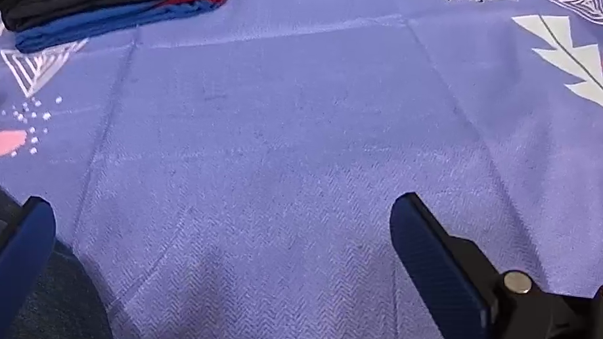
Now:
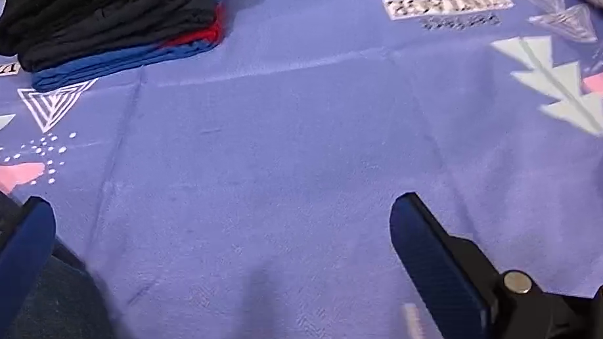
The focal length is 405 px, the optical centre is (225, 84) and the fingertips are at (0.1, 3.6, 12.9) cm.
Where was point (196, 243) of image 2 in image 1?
[196, 225]
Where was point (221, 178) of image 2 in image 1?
[223, 150]
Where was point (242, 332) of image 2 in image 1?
[256, 330]
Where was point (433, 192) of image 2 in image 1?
[466, 169]
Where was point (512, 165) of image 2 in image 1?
[547, 144]
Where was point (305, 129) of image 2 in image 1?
[319, 96]
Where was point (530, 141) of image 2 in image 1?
[561, 120]
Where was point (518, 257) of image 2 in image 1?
[561, 240]
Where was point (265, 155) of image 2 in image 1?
[272, 125]
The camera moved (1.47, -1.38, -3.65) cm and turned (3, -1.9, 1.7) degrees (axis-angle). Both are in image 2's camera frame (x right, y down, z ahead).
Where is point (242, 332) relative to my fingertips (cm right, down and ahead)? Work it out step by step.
Match in image 1: (256, 330)
Lens distortion: too large to triangulate
Estimated depth ≈ 18.7 cm
Right of the camera ≈ 0.9 cm
Down from the camera ≈ 13.2 cm
Offset = (right, down, depth) - fingertips = (0.9, 13.2, 18.7) - (0.1, 3.6, 12.9) = (0.8, 9.6, 5.8) cm
Would closing now pinch that exact spot? no
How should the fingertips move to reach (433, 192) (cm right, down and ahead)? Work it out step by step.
Match in image 1: (466, 169)
Lens distortion: too large to triangulate
Estimated depth ≈ 23.3 cm
Right of the camera ≈ 13.5 cm
Down from the camera ≈ 7.1 cm
Offset = (right, down, depth) - fingertips = (13.5, 7.1, 23.3) - (0.1, 3.6, 12.9) = (13.4, 3.5, 10.4) cm
Would closing now pinch that exact spot? no
